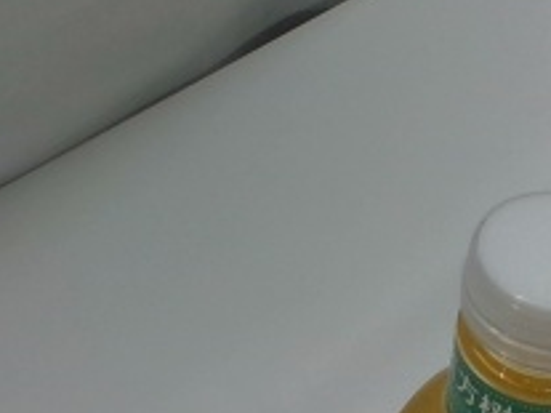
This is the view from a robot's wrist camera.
What is the depth value of point 347,51? Report lengths in m. Answer in JSON.
Answer:
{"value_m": 0.556}
Guess how far point 485,337 is from the lens. Report lengths in m. Answer in JSON.
Answer:
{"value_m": 0.233}
I'm trying to tell which is farther from the camera, point 222,219 or point 105,118. Answer in JSON.
Answer:
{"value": "point 105,118"}
Does point 539,409 sit beyond the 0.11 m mark from the camera? Answer in JSON.
Answer:
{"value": true}
Compute the depth of point 62,89 in camera coordinates. Report lengths in m. Answer in JSON.
Answer:
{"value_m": 0.551}
